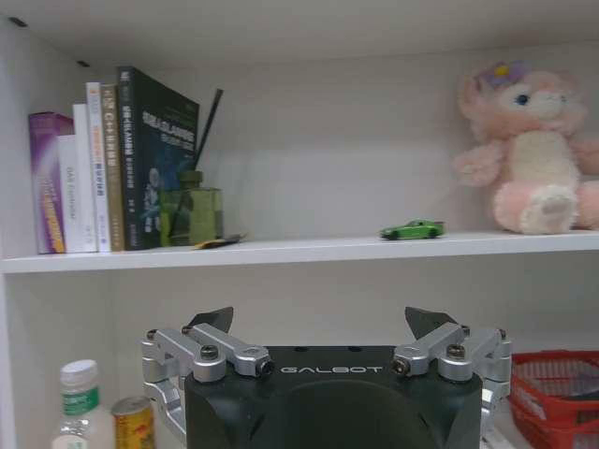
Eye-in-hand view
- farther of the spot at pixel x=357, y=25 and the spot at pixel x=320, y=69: The spot at pixel x=320, y=69
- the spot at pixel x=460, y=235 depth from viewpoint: 542 millimetres
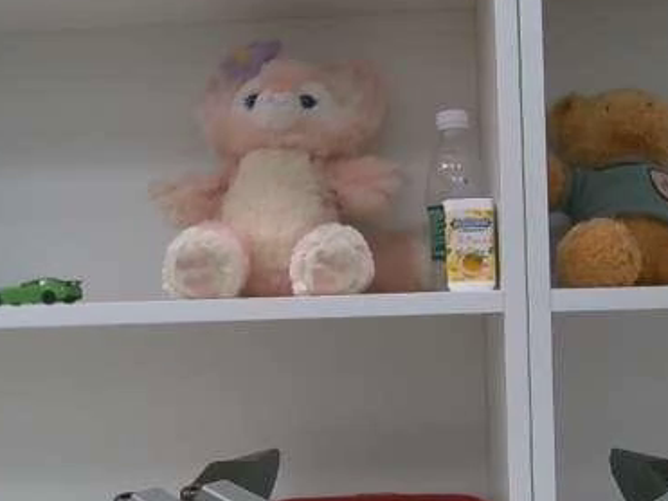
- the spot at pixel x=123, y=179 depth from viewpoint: 864 millimetres
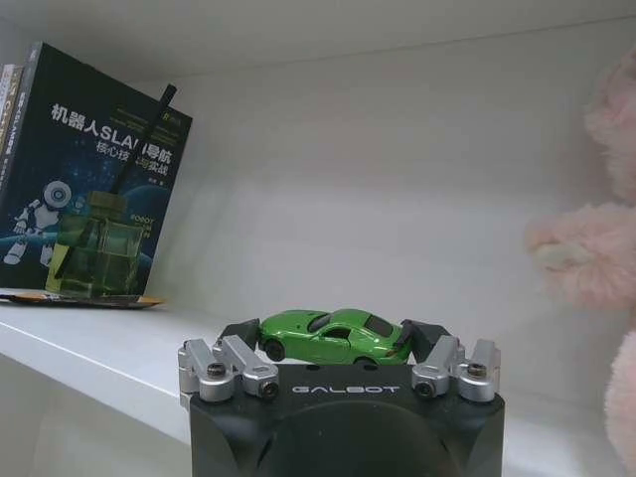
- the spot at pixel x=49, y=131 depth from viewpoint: 417 millimetres
